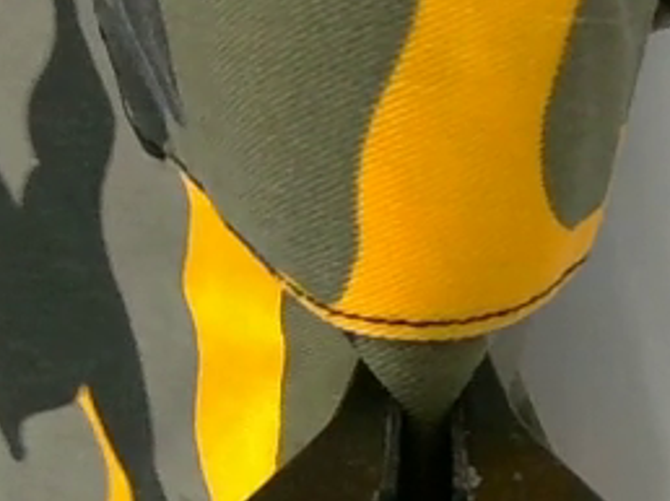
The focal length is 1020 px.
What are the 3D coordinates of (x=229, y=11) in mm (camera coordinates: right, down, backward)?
(-10, -24, -101)

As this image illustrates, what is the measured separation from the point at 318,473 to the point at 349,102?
1.39 inches

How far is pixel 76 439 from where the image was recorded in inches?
9.49

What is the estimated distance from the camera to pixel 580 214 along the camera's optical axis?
0.103 metres

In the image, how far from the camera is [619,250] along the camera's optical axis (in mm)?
192

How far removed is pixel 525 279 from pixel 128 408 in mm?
146

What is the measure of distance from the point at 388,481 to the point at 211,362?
119 mm

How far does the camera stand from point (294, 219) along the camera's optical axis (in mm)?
103

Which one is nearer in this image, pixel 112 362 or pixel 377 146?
pixel 377 146

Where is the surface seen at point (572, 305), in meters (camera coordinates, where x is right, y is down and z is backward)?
(0.048, 0.011, -0.200)

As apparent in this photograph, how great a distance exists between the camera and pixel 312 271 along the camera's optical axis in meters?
0.104

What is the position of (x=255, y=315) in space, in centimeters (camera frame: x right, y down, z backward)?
(-1.5, 1.2, -19.6)

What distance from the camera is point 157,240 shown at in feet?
0.705

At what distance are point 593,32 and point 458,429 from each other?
4.3 centimetres

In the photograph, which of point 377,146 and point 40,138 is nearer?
point 377,146

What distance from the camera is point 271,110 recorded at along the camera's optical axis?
0.332ft

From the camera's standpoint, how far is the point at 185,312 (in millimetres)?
214

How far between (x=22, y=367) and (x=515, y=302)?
0.169m

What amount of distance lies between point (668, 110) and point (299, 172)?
4.10 inches

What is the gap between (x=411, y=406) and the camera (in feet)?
0.370
